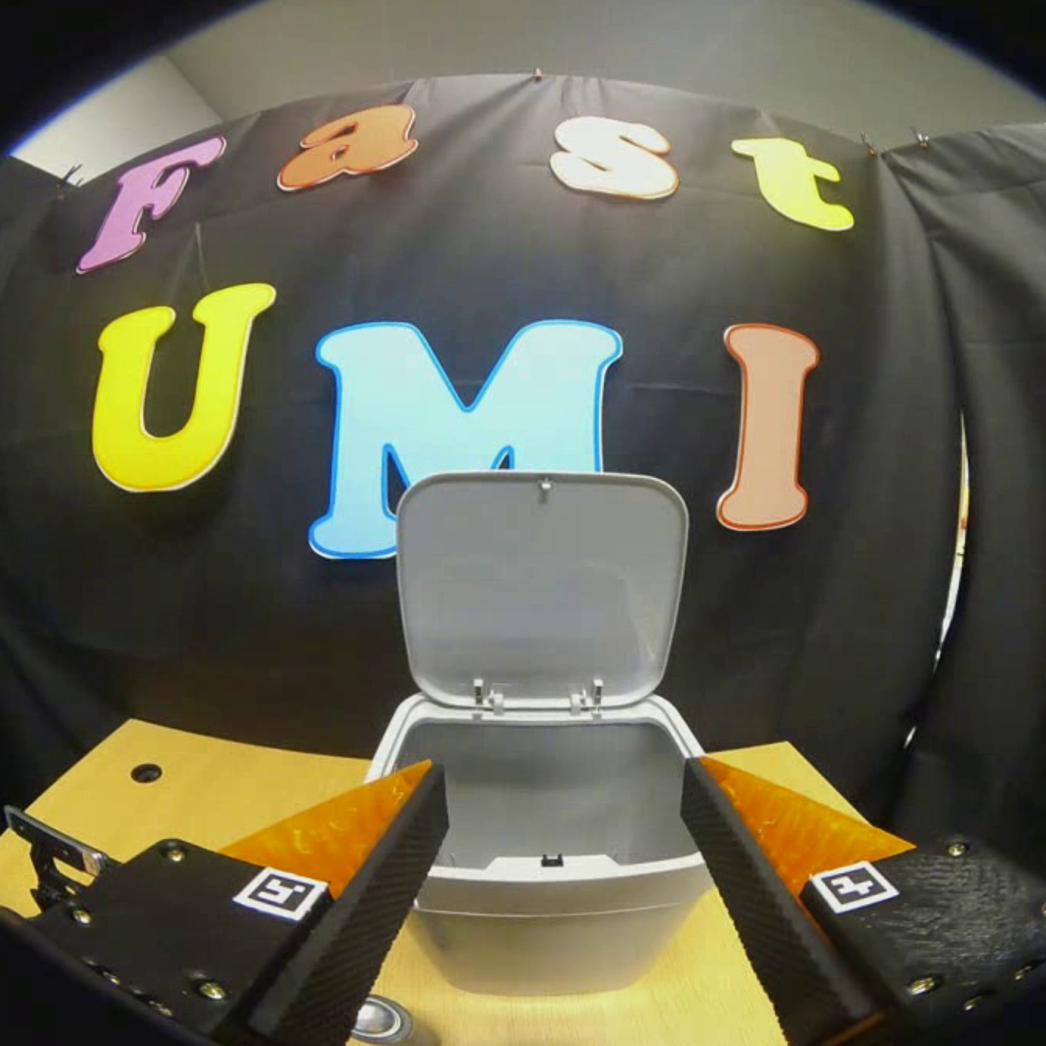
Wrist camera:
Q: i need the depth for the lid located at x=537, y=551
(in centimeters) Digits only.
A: 31.1
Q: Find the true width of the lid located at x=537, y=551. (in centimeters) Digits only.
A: 18.3
